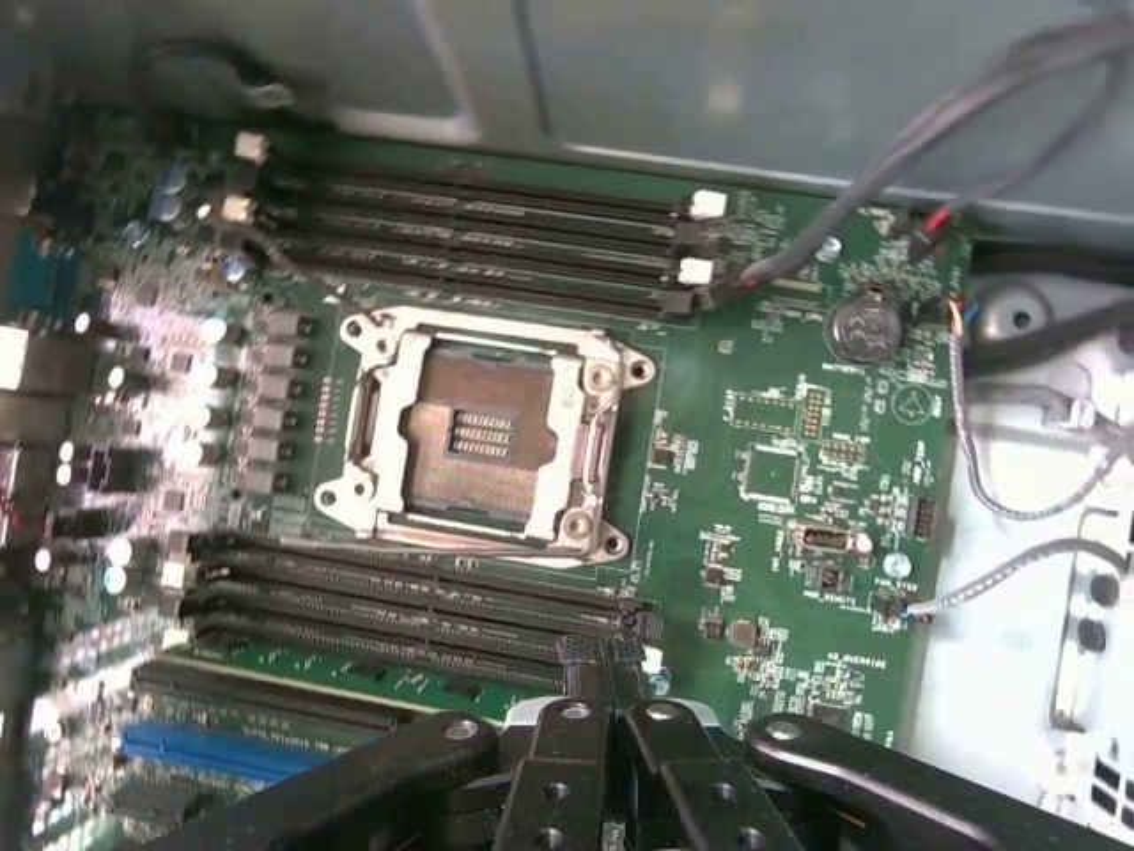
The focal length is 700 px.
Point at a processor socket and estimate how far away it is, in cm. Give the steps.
Position in the image: (482, 417)
Edge pixels: (350, 415), (608, 454)
Apparent span = sqrt((608 - 350)^2 + (454 - 415)^2) = 261 px
True span: about 8.3 cm
Depth = focal length * true span / apparent span = 700 * 8.3 / 261 = 22.3 cm
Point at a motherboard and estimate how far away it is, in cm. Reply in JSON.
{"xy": [396, 415], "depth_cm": 22.3}
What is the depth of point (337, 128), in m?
0.233
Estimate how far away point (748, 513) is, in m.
0.219
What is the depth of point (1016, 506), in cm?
22.9
